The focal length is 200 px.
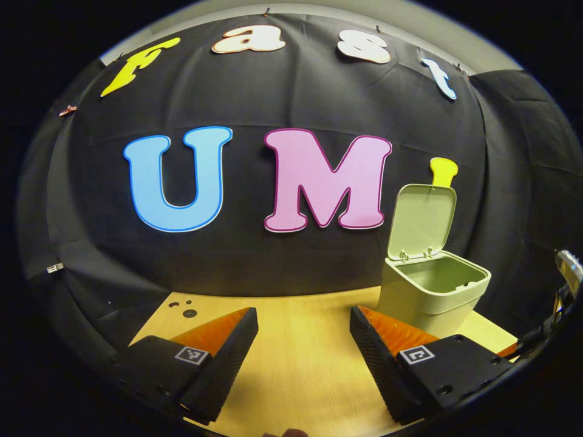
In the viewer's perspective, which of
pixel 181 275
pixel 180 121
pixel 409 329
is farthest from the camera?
pixel 181 275

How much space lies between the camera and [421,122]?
459mm

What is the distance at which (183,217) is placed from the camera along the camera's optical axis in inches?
18.33

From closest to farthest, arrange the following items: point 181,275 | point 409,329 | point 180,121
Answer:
point 409,329 → point 180,121 → point 181,275

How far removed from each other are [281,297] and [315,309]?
0.13m

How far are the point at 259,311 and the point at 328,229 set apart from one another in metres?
0.37

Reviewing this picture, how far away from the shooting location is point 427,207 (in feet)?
1.19

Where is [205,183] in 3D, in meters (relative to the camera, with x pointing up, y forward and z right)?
(0.101, 0.452, -0.218)

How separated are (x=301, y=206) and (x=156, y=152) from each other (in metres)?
0.44

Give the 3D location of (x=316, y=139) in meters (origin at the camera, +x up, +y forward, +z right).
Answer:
(0.228, 0.456, 0.060)

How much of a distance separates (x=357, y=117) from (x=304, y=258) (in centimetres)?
49.0

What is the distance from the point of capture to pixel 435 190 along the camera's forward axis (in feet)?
1.15

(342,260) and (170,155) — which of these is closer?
(170,155)

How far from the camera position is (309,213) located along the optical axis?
20.17 inches

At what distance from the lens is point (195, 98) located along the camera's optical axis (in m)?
0.39

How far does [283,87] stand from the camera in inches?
16.23

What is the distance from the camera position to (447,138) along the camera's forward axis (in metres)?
0.48

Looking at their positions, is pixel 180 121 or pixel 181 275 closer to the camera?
pixel 180 121

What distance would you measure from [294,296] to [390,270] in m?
0.40

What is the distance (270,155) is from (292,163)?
0.194ft

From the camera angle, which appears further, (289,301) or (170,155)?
(289,301)

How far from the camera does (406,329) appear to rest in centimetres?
8.8

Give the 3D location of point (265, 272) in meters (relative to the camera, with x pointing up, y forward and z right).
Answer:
(-0.187, 0.565, -0.080)
